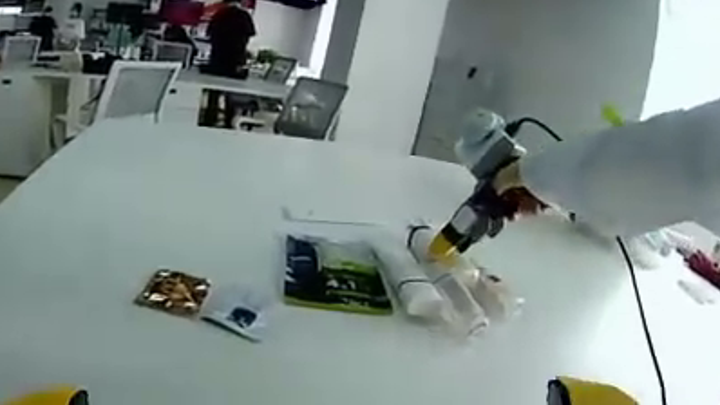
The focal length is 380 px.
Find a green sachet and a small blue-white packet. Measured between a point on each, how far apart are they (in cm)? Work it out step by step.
Green sachet: pixel (337, 275), depth ≈ 44.4 cm
Small blue-white packet: pixel (237, 311), depth ≈ 34.8 cm
Gap across the image ≈ 10.0 cm
Depth gap = 44.4 - 34.8 = 9.6 cm
Total distance = √(gap across the image² + depth gap²) = √(10.0² + 9.6²) = 13.9 cm
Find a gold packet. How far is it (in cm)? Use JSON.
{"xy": [172, 293], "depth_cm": 34.8}
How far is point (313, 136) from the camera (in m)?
2.219
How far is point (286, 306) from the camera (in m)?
0.375
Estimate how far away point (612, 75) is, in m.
1.946
